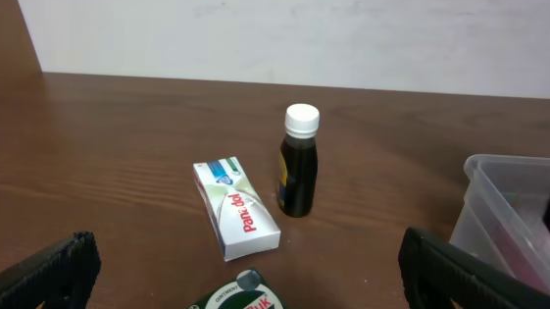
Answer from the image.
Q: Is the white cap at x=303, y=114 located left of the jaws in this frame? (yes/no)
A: no
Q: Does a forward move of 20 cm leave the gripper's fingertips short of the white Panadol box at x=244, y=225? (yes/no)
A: no
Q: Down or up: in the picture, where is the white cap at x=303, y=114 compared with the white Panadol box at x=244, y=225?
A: up
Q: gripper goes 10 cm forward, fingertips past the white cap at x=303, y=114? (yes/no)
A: no
